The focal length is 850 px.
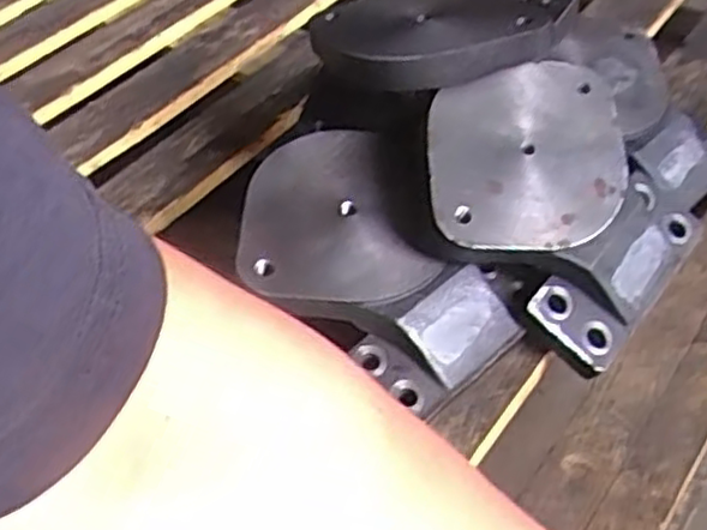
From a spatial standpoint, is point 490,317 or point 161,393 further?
point 490,317

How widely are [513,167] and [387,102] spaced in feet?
0.310

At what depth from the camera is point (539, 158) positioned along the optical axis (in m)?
0.530

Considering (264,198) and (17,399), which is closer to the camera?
(17,399)

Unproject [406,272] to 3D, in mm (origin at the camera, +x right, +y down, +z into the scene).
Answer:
(32, 5, 517)

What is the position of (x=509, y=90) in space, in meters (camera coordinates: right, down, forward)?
(0.099, -0.111, 0.536)

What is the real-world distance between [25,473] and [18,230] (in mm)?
47

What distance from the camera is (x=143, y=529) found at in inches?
7.42

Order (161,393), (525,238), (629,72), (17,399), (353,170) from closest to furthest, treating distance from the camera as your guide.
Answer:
(17,399)
(161,393)
(525,238)
(353,170)
(629,72)

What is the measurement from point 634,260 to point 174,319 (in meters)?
0.402

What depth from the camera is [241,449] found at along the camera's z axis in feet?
0.648

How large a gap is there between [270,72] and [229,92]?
0.055 m

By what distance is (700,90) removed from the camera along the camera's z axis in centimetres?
71.2

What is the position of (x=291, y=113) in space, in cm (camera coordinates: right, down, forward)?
(-5.7, -13.9, 77.7)

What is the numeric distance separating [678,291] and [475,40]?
8.61 inches

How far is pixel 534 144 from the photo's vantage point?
530mm

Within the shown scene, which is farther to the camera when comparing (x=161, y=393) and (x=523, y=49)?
(x=523, y=49)

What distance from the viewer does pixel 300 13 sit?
0.897 m

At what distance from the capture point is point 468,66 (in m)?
0.522

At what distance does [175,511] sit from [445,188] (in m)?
0.340

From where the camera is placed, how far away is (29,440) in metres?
0.158

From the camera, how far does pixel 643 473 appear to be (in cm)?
47.5

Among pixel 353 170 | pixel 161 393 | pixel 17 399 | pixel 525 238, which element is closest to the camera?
pixel 17 399
